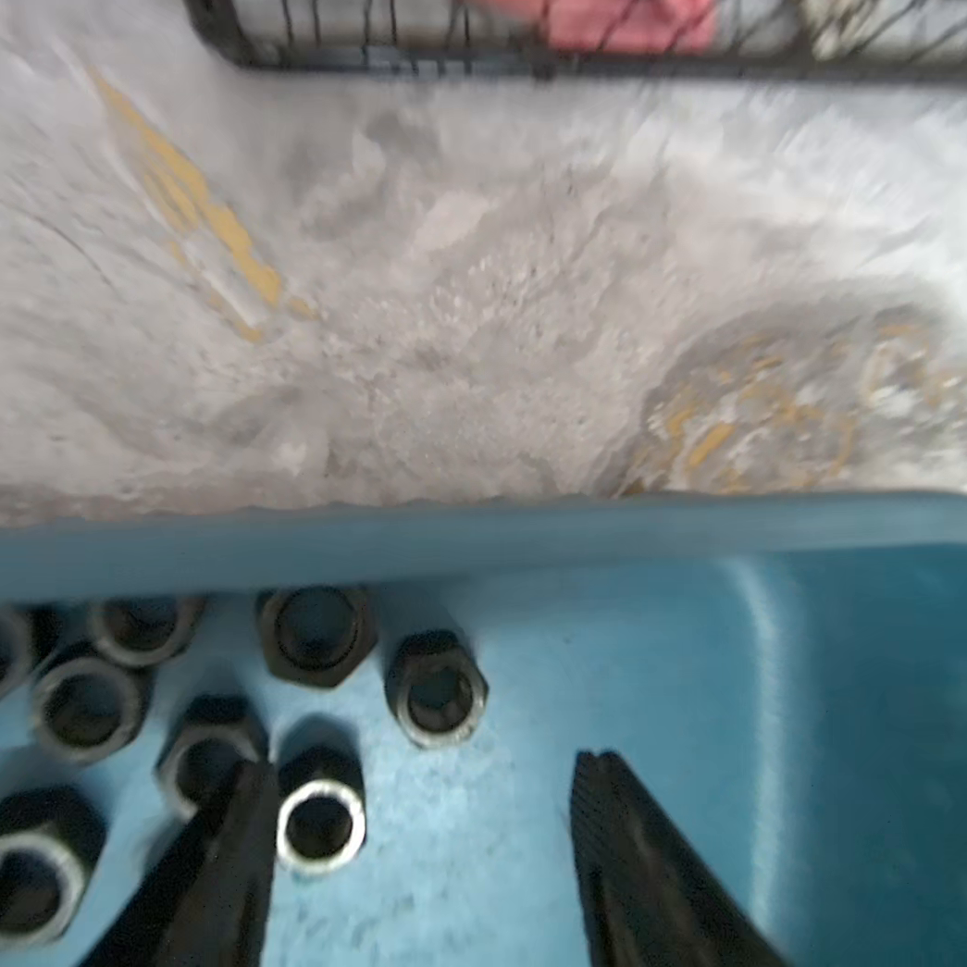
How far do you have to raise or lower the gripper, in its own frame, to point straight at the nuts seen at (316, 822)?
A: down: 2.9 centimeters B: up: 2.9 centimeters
A
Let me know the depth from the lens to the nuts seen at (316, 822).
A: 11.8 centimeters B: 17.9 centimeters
A
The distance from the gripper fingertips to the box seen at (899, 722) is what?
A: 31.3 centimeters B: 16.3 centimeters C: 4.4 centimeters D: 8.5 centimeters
D
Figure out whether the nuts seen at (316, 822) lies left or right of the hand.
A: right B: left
B
